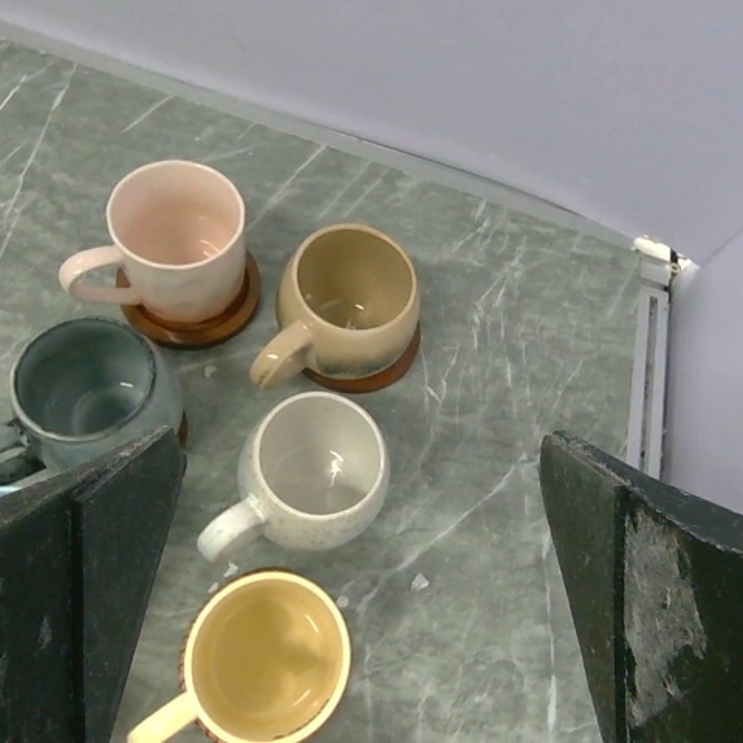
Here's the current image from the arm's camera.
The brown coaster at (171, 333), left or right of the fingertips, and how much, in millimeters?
From here, 157 millimeters left.
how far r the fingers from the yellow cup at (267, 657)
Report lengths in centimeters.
I'd put it at 28.9 centimeters.
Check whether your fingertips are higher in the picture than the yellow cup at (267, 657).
Yes.
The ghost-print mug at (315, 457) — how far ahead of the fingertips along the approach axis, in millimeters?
About 144 millimeters.
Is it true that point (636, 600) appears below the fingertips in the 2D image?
Yes.
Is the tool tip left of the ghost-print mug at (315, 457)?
no
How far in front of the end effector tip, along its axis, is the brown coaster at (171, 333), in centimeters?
Around 22.7 centimeters forward.
